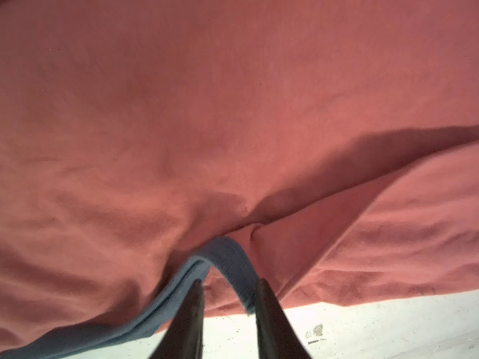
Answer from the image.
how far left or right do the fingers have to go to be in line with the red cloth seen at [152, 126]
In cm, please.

4.2cm left

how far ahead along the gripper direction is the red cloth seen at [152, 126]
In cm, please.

about 4.0cm

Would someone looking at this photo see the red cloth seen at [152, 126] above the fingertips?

yes

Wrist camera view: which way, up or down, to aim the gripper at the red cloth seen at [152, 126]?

up

